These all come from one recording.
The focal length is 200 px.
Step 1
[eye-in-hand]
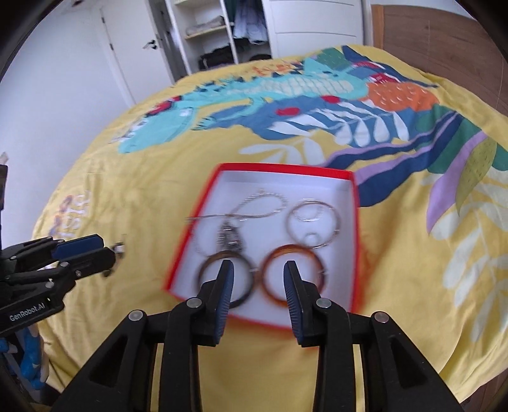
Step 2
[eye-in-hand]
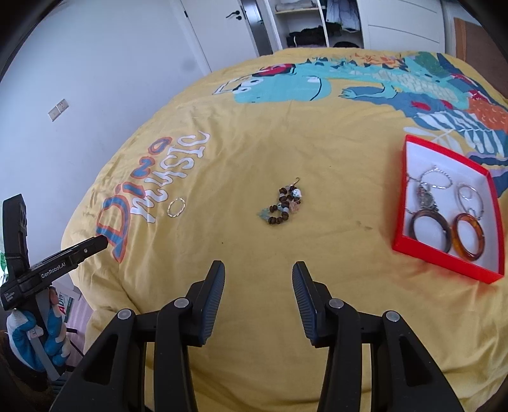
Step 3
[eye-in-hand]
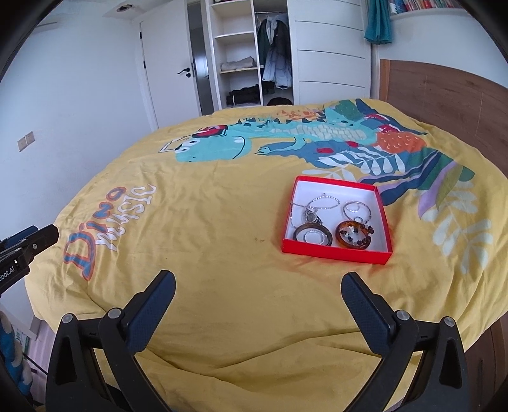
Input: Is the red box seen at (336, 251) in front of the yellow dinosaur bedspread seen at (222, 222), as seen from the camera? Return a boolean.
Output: true
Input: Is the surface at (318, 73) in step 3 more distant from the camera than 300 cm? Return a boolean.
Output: false
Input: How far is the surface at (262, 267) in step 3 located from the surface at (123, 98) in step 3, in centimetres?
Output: I get 241.9 cm.
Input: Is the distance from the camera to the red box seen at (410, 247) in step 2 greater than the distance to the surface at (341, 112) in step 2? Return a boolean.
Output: false
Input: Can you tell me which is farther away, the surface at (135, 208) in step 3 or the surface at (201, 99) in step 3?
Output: The surface at (201, 99) in step 3 sits farther back.
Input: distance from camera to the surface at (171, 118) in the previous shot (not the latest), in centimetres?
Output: 63.0 cm from the camera.
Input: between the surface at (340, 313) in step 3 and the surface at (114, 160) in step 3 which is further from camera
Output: Probably the surface at (114, 160) in step 3.
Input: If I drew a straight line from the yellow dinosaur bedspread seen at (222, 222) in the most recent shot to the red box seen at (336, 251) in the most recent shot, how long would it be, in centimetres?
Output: Roughly 24.1 cm.
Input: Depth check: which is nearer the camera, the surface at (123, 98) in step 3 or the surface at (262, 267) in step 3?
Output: Should be the surface at (262, 267) in step 3.
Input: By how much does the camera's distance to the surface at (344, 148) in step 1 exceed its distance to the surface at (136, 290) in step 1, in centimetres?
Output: Just about 8.1 cm.
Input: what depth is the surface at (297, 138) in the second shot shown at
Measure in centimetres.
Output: Looks like 35.5 cm.
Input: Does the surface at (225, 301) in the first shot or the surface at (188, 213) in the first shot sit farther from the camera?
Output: The surface at (188, 213) in the first shot is deeper.
